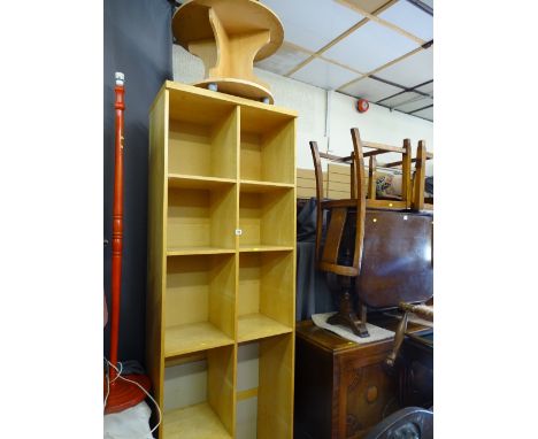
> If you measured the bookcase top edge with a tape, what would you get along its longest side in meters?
Approx. 0.66 m
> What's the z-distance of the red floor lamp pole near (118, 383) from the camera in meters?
Approx. 1.82 m
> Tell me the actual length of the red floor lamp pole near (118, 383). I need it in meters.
Approx. 1.63 m
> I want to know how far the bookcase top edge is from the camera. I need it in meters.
Approx. 1.90 m
